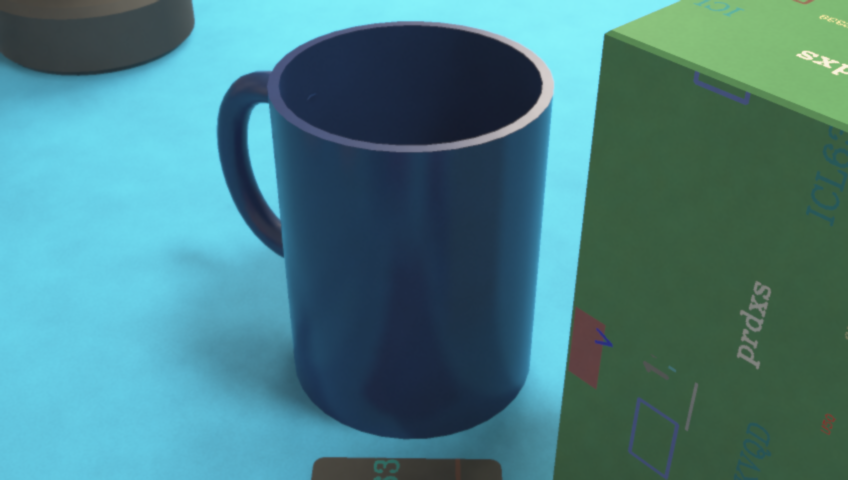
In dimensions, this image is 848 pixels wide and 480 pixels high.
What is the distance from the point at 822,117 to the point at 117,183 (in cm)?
31.7

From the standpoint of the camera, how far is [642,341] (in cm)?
20.2

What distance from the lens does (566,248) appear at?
0.37m

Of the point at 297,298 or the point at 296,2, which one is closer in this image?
the point at 297,298

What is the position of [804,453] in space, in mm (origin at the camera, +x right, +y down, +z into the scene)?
(69, 39, 181)

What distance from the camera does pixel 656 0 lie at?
566 millimetres

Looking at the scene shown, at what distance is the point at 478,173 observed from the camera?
246 millimetres

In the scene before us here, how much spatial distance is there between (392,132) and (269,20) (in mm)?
251

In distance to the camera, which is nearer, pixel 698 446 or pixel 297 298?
pixel 698 446

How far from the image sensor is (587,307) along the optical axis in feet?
0.69

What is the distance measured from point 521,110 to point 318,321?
8.5 centimetres

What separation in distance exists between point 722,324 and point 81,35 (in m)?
0.38

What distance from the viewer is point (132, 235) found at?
379mm

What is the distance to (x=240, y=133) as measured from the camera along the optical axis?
1.041 ft

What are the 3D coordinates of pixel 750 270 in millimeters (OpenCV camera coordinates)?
(57, 5, 174)

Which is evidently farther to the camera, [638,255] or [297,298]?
[297,298]

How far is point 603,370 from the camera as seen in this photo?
21.5cm

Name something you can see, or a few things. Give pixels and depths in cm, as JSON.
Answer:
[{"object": "mug", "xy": [402, 222], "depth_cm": 24.9}]
